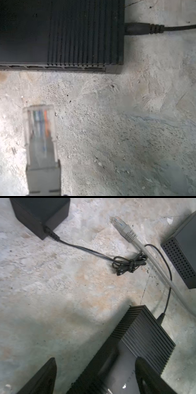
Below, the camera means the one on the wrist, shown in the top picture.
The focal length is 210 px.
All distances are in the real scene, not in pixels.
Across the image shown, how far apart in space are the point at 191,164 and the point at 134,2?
0.116m

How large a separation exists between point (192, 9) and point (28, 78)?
0.131 metres

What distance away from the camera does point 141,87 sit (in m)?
0.168

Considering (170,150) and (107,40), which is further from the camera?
(170,150)

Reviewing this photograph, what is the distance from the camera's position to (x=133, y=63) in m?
0.169

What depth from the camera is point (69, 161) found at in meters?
0.163

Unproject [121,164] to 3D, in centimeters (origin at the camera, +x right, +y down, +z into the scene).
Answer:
(1.5, 4.4, 16.4)

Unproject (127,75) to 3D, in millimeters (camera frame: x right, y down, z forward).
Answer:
(20, -16, 169)

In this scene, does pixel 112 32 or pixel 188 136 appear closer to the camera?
pixel 112 32

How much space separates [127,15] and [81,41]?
0.164ft

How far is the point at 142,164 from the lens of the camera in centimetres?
16.4

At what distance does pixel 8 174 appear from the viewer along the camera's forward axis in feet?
0.530

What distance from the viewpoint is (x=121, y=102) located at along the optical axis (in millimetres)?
167

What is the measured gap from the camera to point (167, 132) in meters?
0.166

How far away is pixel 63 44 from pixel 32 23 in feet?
0.089

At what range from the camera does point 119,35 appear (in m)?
0.143

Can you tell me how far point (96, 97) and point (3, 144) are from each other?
3.27 inches

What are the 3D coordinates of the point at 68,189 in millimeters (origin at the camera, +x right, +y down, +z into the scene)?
(-23, 64, 162)

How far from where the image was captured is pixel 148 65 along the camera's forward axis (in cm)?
16.9

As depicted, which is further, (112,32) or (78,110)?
(78,110)

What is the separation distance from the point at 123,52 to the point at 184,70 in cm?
5.3
